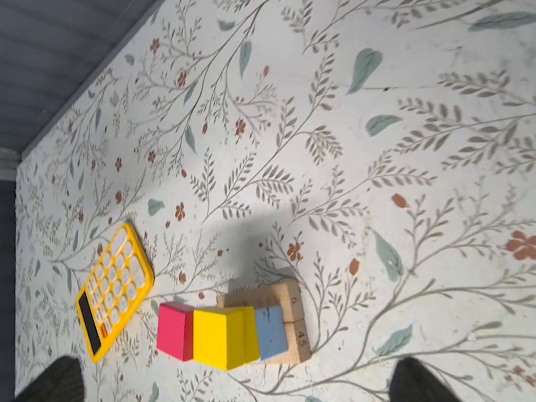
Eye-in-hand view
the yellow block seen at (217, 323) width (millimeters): 33
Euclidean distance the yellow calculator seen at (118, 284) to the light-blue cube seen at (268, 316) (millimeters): 232
